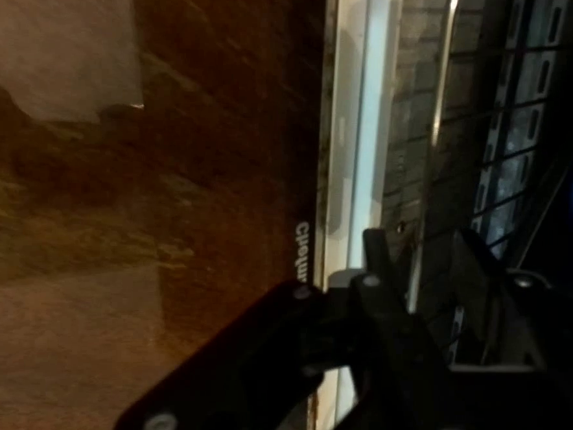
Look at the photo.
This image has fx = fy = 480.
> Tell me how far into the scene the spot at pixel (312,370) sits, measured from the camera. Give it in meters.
Approx. 0.121 meters
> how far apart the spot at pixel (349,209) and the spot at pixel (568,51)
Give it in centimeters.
Approx. 13.2 centimeters
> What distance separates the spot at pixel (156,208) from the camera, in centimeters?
Approx. 16.8 centimeters
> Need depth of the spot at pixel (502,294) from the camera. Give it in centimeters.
Approx. 12.2 centimeters
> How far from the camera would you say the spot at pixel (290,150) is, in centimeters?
Approx. 19.5 centimeters
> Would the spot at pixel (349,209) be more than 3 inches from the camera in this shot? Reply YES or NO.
YES
